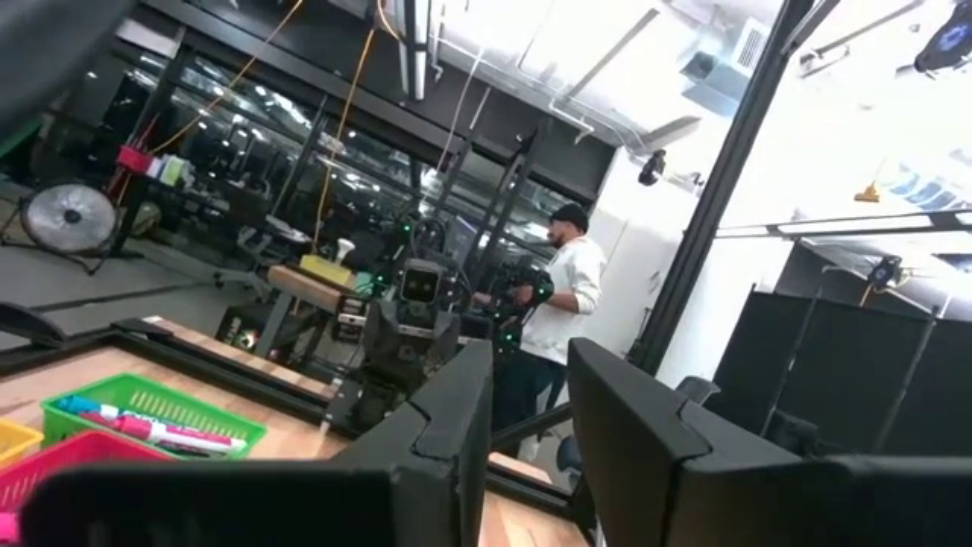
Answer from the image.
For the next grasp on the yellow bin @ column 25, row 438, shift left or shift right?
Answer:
left
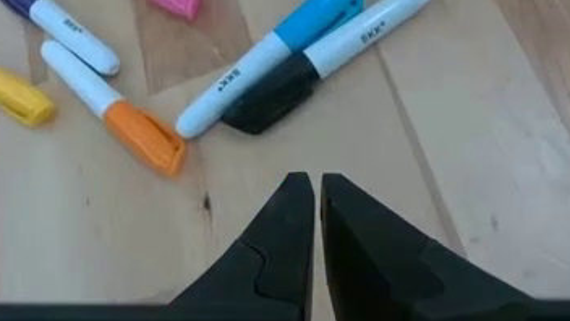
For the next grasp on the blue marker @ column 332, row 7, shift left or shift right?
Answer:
right
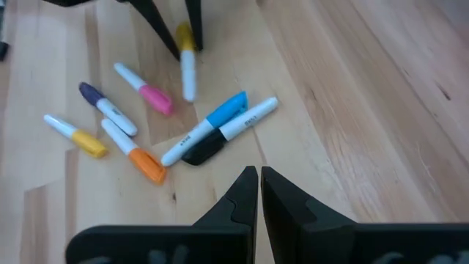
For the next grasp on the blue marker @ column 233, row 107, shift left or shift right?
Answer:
left
